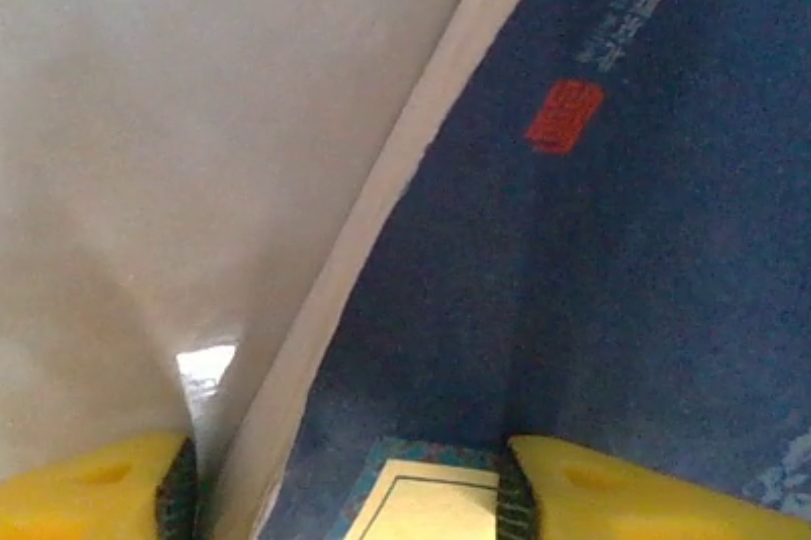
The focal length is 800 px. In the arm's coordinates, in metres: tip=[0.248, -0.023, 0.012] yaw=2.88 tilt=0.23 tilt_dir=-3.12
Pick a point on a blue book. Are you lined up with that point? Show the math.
Blue book: at (759, 197)
Going straight down, the gripper lands at: (347, 473)
Offset right in the picture ≈ 0.044 m
Offset up in the picture ≈ 0.033 m
Picture right, in the arm's axes = (cos(yaw), sin(yaw)) = (cos(2.88), sin(2.88)) = (-0.966, 0.259)
Picture up, in the arm's axes = (-sin(yaw), cos(yaw)) = (-0.259, -0.966)
Move = offset right * picture right + offset up * picture up = 0.044 * (-0.966, 0.259) + 0.033 * (-0.259, -0.966) = (-0.051, -0.020) m
Goal = tip + move = (0.248, -0.023) + (-0.051, -0.020) = (0.197, -0.043) m
Distance to move = sqrt((-0.051)^2 + (-0.020)^2) = 0.055 m
Lined up (within 0.02 m)? 0.055 >= 0.02, so no
